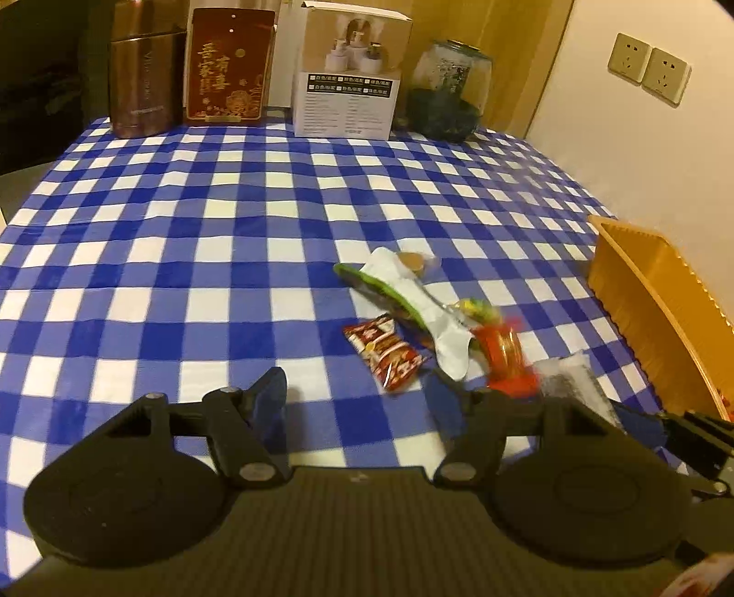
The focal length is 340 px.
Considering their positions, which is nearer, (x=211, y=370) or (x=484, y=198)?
(x=211, y=370)

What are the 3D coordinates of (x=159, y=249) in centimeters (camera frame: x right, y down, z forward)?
(-14.8, -3.0, 22.4)

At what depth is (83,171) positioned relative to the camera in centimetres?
27.9

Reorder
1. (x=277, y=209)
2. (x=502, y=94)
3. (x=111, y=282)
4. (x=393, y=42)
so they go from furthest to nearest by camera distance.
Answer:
(x=502, y=94)
(x=393, y=42)
(x=277, y=209)
(x=111, y=282)

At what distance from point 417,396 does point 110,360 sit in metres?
0.179

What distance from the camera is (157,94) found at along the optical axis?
1.080ft

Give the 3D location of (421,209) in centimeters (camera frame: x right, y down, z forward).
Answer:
(6.4, -8.0, 33.1)

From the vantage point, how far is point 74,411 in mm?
127

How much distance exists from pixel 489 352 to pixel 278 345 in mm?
121

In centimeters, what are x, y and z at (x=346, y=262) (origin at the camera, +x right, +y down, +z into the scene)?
(-0.8, -2.1, 25.7)

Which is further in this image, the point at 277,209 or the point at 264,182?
the point at 264,182

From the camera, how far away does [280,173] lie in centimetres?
33.4

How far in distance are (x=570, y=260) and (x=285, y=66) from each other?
0.481 meters

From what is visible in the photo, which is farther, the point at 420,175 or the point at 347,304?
the point at 420,175

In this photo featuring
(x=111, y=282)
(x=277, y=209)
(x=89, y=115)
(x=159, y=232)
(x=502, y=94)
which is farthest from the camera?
(x=502, y=94)

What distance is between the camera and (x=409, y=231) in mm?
300

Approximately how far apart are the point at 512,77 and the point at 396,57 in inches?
13.64

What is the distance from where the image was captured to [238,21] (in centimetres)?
30.1

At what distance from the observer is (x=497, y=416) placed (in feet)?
0.272

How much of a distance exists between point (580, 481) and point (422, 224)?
11.06 inches

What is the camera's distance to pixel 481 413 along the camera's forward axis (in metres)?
0.085

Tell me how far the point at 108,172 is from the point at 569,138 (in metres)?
0.765

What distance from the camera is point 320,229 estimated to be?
0.921ft
